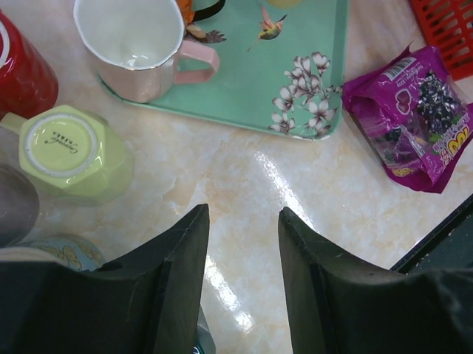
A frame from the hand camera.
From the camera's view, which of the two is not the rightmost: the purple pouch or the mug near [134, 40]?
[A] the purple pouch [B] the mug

[B]

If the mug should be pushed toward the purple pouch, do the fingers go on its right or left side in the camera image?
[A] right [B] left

[B]

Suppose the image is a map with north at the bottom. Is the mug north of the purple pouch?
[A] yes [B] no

[B]

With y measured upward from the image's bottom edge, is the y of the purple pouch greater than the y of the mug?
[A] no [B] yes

[A]

